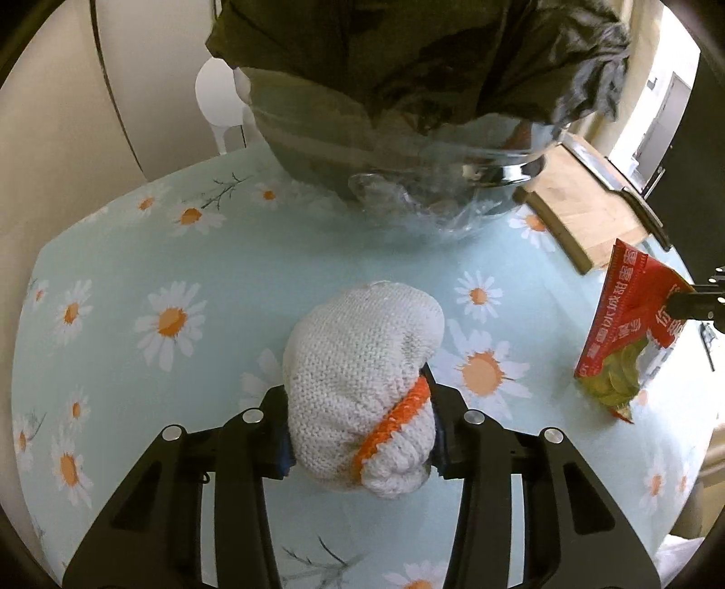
What is the depth value of the spot at pixel <178, 451> in m? No need to be exact. Answer: 0.05 m
Straight-line distance, the spot at pixel <366, 268> to the spot at pixel <467, 145> in m? No need to be exact. Answer: 0.10 m
what depth is the spot at pixel <477, 364> at
(in m) No need to be exact. Answer: 0.15 m
Guess how far the spot at pixel <467, 145> is from the lens. (in m) No need to be exact. Answer: 0.10 m
